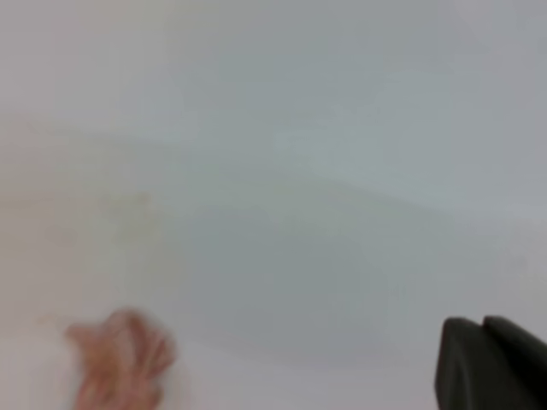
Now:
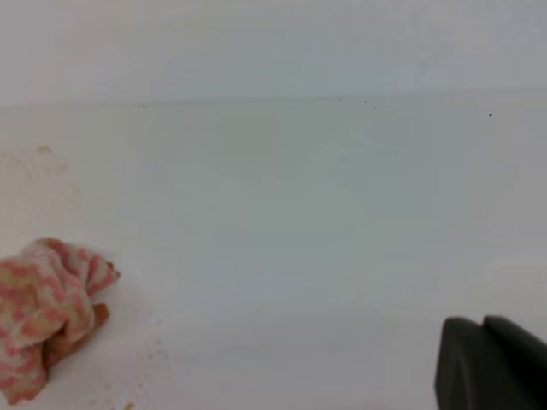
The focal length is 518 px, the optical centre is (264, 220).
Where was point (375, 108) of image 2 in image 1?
[419, 229]
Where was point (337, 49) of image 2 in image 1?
[399, 171]
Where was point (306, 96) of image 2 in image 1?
[361, 199]
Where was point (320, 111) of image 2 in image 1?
[369, 220]
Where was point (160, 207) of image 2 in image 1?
[215, 297]
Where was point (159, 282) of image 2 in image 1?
[202, 375]
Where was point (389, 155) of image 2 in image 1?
[416, 288]
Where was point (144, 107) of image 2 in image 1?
[221, 177]
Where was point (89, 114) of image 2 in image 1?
[174, 174]
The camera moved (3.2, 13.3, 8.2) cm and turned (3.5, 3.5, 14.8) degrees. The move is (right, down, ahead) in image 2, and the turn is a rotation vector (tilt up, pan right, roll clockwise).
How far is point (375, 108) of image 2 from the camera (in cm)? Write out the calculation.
Same point in image 1: (419, 229)
Lens distortion: small
Without the rotation = (419, 229) rotated by (-3.5, -3.5, -14.8) degrees = (387, 225)
Disparity in y = 225 - 108 = 117 px
Pixels from centre = 225 - 220 = 5 px
Depth = (focal length · move down - pixels from centre · move ahead) / disparity = (518 · 13.3 - 5 · 8.2) / 117 = (6889.4 - 41) / 117 = 6848.4 / 117 = 58.5 cm
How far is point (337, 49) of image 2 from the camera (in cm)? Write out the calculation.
Same point in image 1: (399, 171)
Lens distortion: small
Without the rotation = (399, 171) rotated by (-3.5, -3.5, -14.8) degrees = (353, 175)
Disparity in y = 175 - 49 = 126 px
Pixels from centre = 175 - 220 = -45 px
Depth = (focal length · move down - pixels from centre · move ahead) / disparity = (518 · 13.3 - (-45) · 8.2) / 126 = (6889.4 - (-369)) / 126 = 7258.4 / 126 = 57.6 cm
